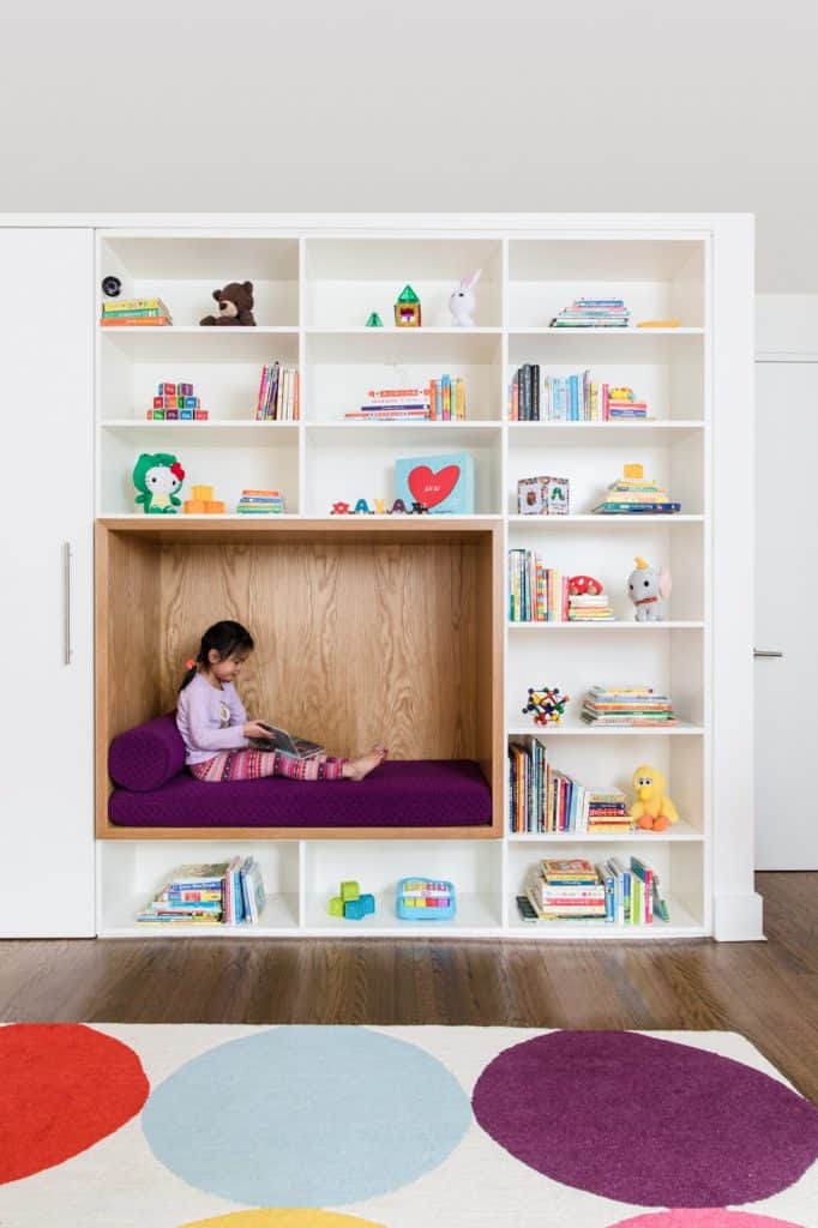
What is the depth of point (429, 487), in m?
3.074
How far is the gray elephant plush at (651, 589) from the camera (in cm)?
302.5
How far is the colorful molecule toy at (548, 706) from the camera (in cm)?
301.2
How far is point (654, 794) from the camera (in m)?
3.012
